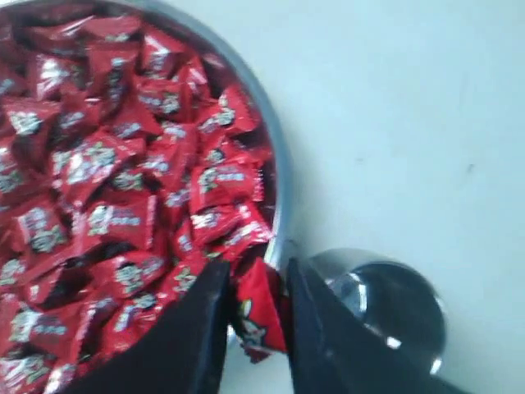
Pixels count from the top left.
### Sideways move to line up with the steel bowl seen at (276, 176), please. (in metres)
0.010 m right

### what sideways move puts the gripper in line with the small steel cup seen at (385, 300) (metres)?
0.071 m right

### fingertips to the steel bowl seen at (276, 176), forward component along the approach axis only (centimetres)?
11.6 cm

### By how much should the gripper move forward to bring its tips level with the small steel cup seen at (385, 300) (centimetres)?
8.8 cm

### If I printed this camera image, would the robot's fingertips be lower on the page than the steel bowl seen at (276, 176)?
yes

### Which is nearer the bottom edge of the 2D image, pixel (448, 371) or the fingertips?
pixel (448, 371)

